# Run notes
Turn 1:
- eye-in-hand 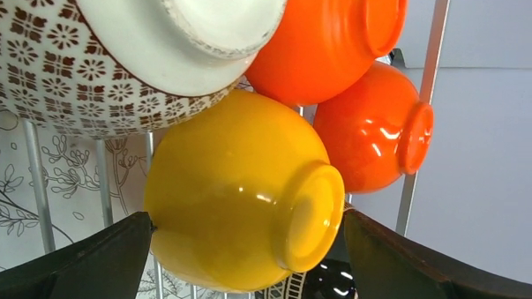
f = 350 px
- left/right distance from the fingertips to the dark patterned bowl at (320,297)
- 0.046 m right
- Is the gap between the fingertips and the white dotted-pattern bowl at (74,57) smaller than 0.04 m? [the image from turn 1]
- No
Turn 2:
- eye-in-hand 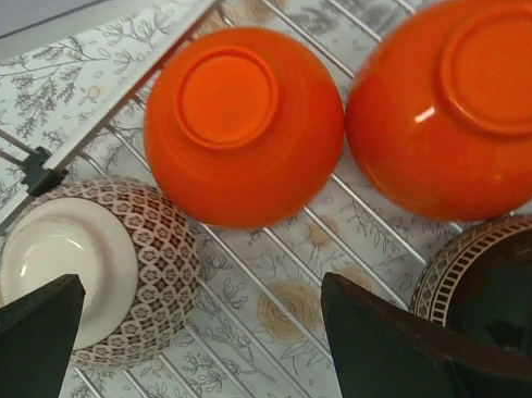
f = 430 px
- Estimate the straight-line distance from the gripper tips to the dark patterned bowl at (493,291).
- 0.120 m
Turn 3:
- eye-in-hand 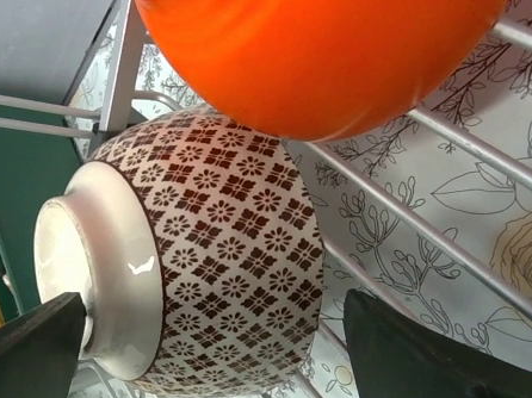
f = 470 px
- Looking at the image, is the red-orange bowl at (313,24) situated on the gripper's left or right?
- Right
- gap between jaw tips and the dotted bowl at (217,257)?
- 0.022 m
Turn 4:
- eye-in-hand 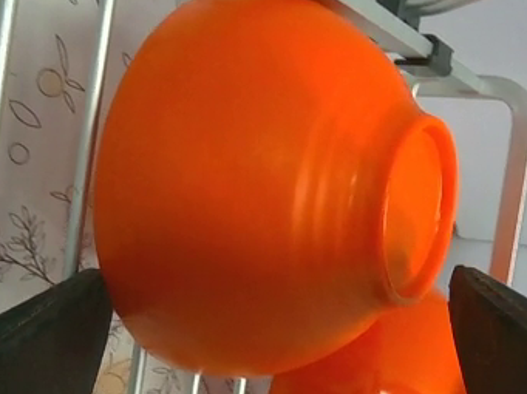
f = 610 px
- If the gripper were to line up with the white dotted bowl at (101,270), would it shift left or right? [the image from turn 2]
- Left
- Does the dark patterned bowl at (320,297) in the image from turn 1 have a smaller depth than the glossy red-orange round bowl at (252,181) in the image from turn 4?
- No
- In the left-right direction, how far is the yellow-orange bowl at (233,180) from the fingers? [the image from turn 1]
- 0.005 m left
